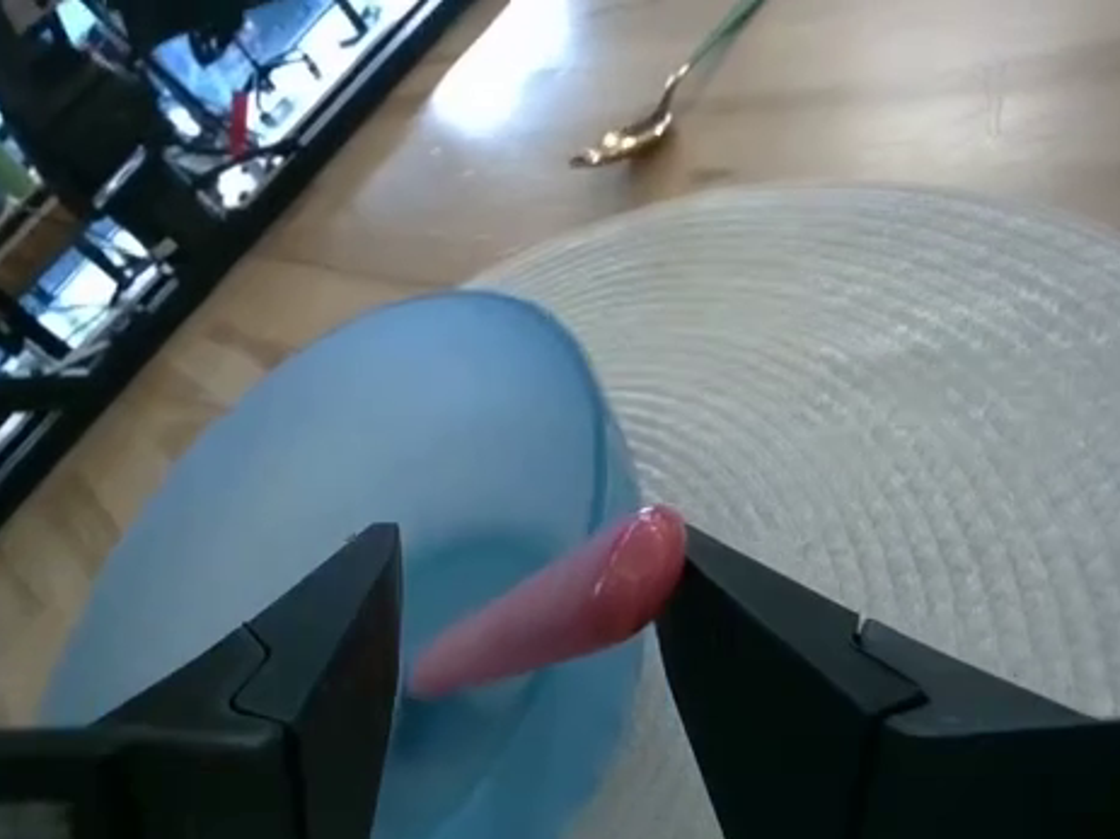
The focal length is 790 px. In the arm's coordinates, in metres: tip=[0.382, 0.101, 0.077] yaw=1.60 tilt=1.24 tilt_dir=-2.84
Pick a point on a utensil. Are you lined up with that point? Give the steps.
Utensil: pixel (642, 134)
Going straight down, the gripper lands at: (543, 564)
Gap right in the picture ≈ 0.016 m
Gap up in the picture ≈ 0.260 m
Picture right, in the arm's axes = (cos(yaw), sin(yaw)) = (cos(1.60), sin(1.60)) = (-0.029, 1.000)
Picture up, in the arm's axes = (-sin(yaw), cos(yaw)) = (-1.000, -0.029)
Move = gap right · picture right + gap up · picture up = 0.016 · (-0.029, 1.000) + 0.260 · (-1.000, -0.029) = (-0.260, 0.008) m
New position = tip + move = (0.382, 0.101) + (-0.260, 0.008) = (0.122, 0.109) m
Distance to move = √((-0.260)² + 0.008²) = 0.260 m
Lined up (within 0.02 m)? 0.260 ≥ 0.02, so no
